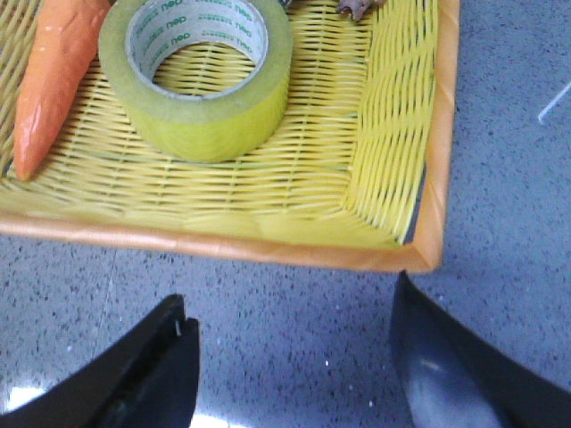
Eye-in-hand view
(1) Turning the photo upside down by spinning it 180 degrees, on which side would the carrot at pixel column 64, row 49 appear, right or left?
Solution: right
(2) To set a sponge in the same half of the image as the carrot, should the robot put it in the left or right half?
Solution: left
